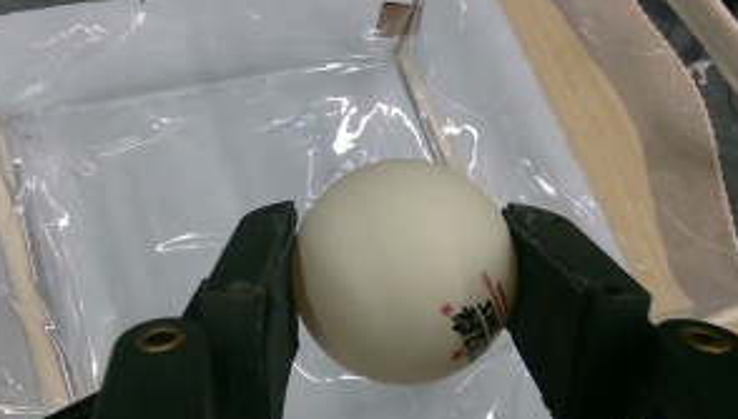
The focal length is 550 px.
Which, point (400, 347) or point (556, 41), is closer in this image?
point (400, 347)

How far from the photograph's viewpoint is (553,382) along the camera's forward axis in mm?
80

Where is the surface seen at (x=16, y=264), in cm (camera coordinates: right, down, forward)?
(-16.9, 2.6, 25.6)

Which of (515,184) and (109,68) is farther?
(515,184)

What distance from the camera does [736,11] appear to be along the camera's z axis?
144.7 centimetres

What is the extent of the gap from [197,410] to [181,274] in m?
0.237

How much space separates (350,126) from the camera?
336 millimetres

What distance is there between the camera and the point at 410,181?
0.295 feet

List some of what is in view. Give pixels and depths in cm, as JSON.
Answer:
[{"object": "white ball", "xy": [402, 274], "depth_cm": 7.9}]

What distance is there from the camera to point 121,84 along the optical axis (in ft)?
1.007

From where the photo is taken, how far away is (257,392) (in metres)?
0.073

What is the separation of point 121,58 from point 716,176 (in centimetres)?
29.7

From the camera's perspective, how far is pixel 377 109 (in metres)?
0.345

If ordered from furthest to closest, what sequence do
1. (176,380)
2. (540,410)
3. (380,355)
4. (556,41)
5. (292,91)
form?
(556,41) → (292,91) → (540,410) → (380,355) → (176,380)

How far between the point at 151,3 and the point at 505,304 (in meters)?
0.319

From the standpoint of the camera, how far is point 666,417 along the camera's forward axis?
6.2cm

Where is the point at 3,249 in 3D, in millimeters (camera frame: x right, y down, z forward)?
(-178, 20, 259)

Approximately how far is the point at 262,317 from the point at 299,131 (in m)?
0.263
